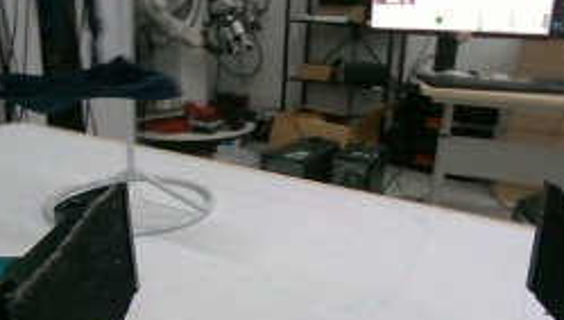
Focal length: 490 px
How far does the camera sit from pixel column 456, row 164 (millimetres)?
1827 mm
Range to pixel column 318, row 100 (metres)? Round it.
3.48 m
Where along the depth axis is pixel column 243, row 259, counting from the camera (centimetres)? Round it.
33 cm
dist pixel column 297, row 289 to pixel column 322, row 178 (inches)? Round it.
60 in
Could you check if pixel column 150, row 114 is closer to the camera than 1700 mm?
No
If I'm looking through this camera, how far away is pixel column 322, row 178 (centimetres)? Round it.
182 cm
